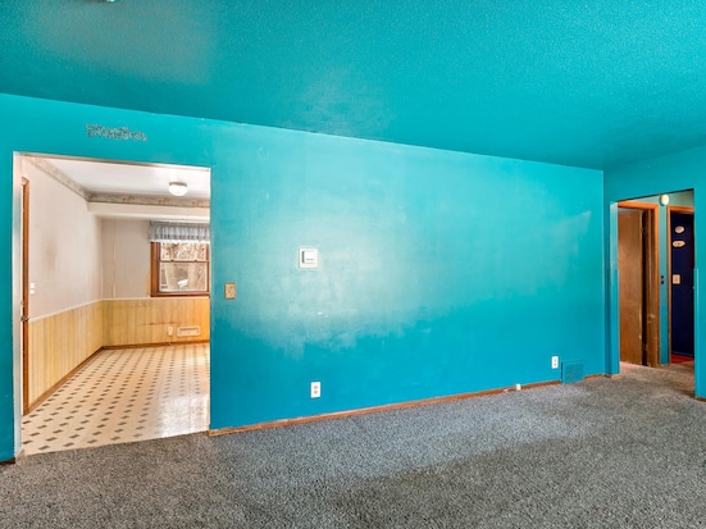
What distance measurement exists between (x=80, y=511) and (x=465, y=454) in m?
2.22

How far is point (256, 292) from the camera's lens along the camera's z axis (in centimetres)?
309

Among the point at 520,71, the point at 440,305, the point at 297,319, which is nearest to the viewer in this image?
the point at 520,71

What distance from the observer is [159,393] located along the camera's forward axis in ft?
13.3

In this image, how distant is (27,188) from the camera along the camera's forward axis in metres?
3.39

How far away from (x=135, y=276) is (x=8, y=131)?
466cm

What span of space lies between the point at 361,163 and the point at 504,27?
1.70 metres

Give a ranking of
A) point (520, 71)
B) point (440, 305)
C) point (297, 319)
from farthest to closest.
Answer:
1. point (440, 305)
2. point (297, 319)
3. point (520, 71)

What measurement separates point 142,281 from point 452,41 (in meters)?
6.41

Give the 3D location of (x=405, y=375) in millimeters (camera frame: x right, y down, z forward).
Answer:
(458, 985, 3644)

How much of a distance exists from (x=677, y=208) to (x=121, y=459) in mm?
6720

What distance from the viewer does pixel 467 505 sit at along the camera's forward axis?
6.90 ft

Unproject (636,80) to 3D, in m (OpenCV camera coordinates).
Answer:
(1.62, -1.06, 2.46)

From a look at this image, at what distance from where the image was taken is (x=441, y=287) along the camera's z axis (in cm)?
383

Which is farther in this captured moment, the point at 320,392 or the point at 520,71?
the point at 320,392

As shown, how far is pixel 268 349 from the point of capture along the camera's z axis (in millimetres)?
3113

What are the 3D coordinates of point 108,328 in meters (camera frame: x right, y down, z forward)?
(-4.00, 1.05, 6.46)

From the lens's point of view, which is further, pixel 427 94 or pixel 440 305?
pixel 440 305

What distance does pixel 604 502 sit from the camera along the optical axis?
2.16 m

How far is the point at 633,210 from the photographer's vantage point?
534cm

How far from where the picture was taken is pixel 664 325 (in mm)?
5417

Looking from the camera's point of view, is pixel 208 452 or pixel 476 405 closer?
pixel 208 452

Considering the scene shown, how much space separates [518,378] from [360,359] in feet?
5.92
